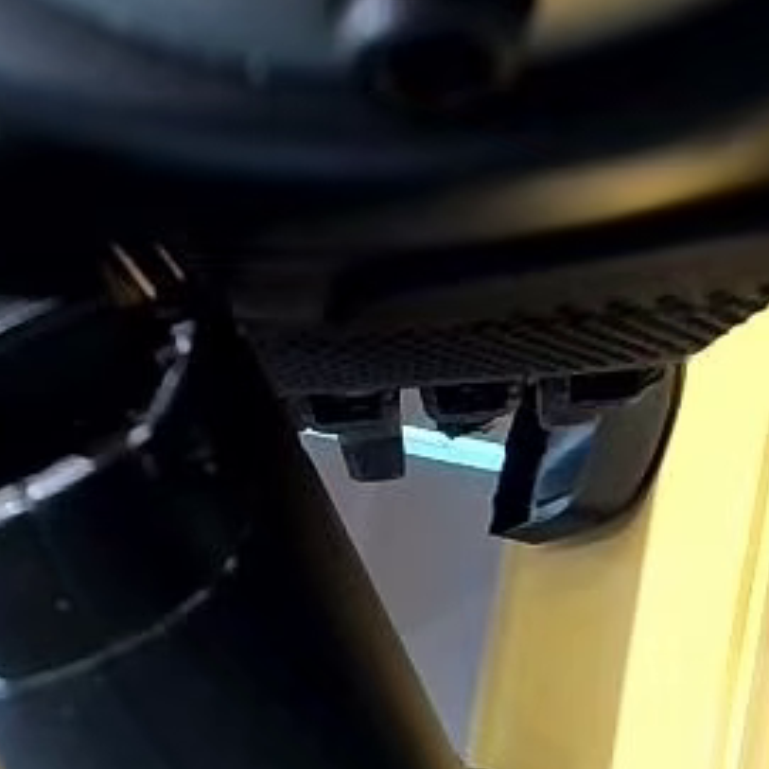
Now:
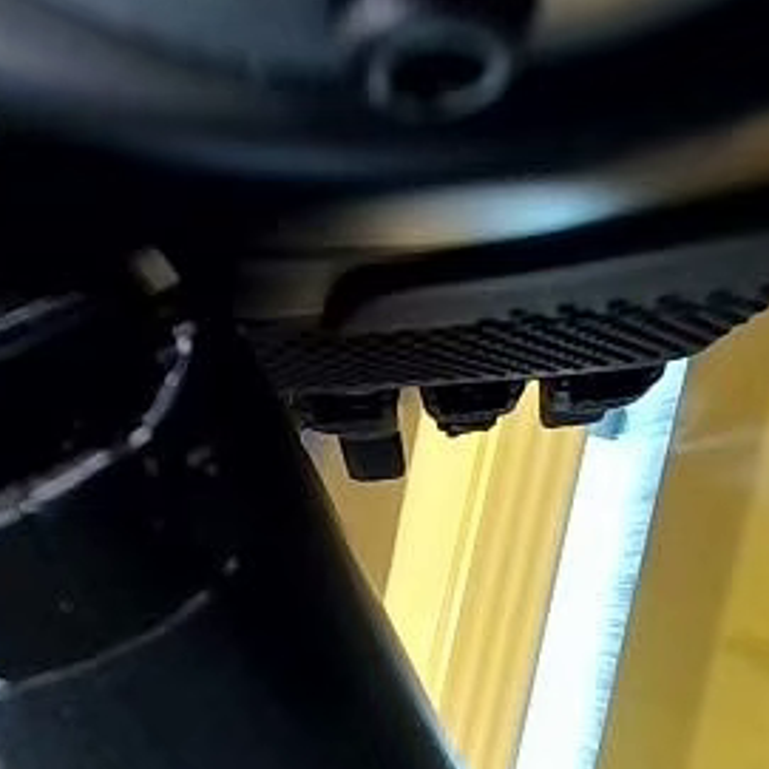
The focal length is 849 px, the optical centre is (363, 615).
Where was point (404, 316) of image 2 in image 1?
on the gripper
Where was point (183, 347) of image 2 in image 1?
on the gripper
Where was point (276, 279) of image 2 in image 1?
on the gripper
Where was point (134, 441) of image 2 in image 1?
on the gripper
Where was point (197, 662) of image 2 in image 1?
on the gripper
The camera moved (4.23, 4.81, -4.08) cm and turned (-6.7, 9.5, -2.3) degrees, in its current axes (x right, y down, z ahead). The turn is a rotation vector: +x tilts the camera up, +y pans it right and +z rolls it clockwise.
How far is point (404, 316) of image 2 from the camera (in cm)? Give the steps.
Match in image 1: it moves with the camera, so can't triangulate
Estimated depth ~ 7.1 cm
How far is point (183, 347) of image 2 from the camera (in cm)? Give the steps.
Match in image 1: it moves with the camera, so can't triangulate
Estimated depth ~ 6.0 cm
